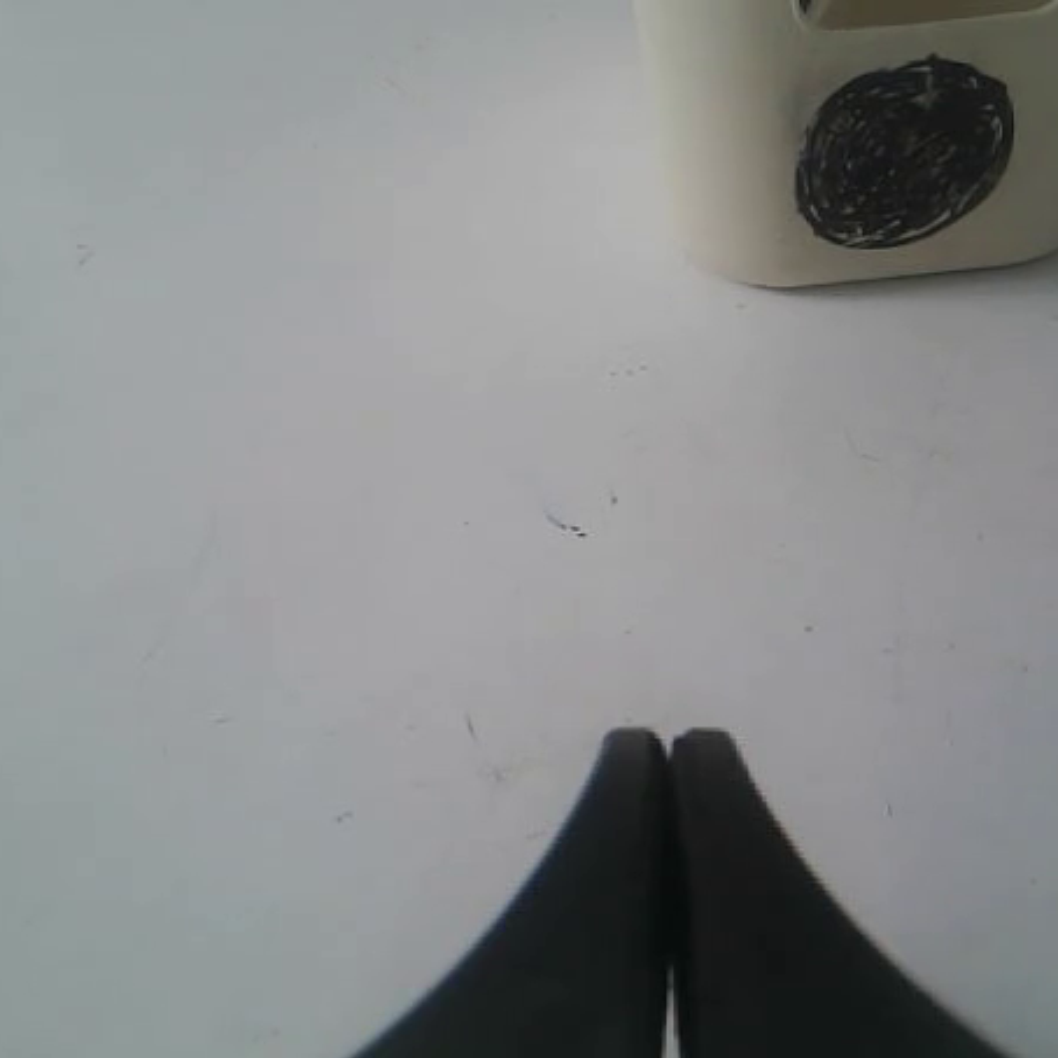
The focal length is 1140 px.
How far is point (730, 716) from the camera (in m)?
0.27
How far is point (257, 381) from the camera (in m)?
0.38
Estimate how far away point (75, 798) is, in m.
0.27
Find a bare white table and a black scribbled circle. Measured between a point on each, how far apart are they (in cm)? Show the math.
Bare white table: at (259, 467), depth ≈ 35.0 cm
Black scribbled circle: at (905, 154), depth ≈ 35.2 cm
Offset in the image plane ≈ 21.9 cm
Depth offset = 35.2 − 35.0 = 0.2 cm
Total distance = √(offset in the image plane² + depth offset²) = √(21.9² + 0.2²) = 21.9 cm
